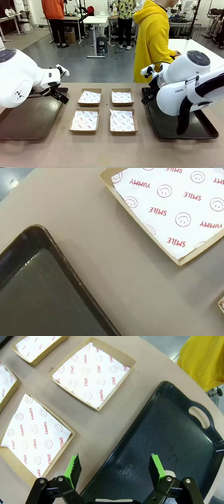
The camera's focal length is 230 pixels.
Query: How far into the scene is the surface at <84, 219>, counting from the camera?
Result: 28.6 cm from the camera.
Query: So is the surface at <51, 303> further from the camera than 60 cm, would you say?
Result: Nope
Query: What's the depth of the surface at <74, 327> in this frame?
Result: It's roughly 25.1 cm from the lens.
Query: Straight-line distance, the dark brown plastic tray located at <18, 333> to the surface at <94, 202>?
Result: About 19.1 cm apart.
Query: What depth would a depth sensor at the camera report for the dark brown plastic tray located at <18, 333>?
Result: 27.1 cm or so.
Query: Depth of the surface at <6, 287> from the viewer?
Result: I'd say 29.4 cm.
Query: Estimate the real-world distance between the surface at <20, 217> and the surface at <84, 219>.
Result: I get 10.3 cm.
